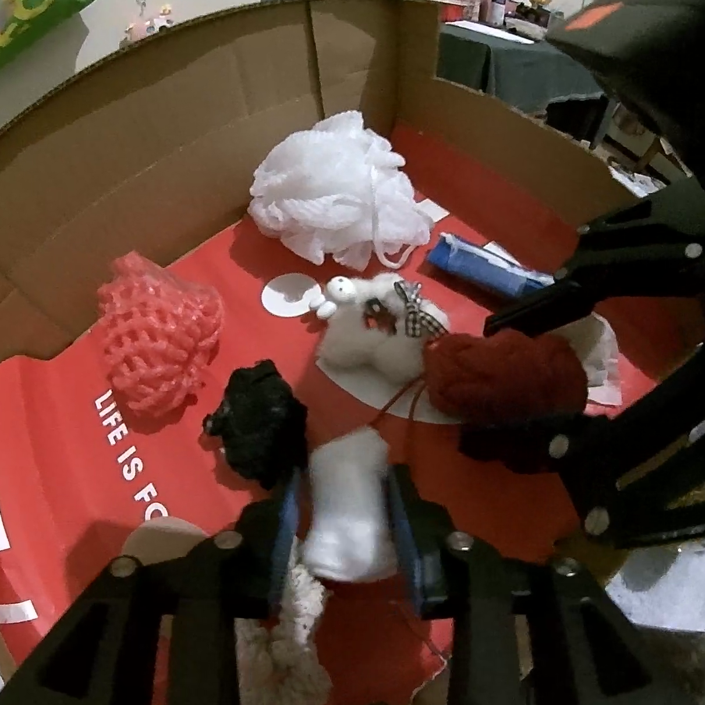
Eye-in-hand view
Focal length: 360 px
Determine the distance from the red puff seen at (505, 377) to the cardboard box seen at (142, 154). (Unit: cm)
19.9 centimeters

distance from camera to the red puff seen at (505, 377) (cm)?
12.4 centimeters

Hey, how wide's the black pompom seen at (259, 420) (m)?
0.032 meters

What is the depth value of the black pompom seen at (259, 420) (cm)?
12.0 centimeters

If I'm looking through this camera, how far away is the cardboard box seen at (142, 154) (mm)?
133 millimeters

